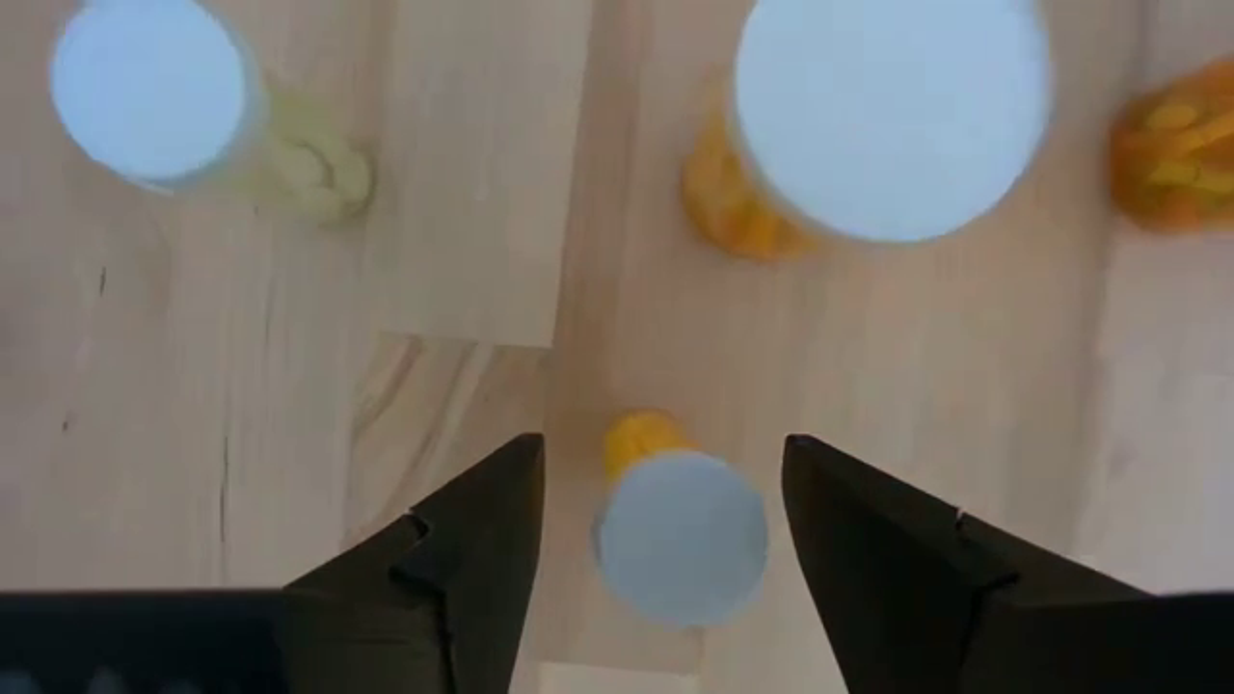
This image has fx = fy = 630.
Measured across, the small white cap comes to 3 cm.
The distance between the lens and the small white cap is 9 cm.
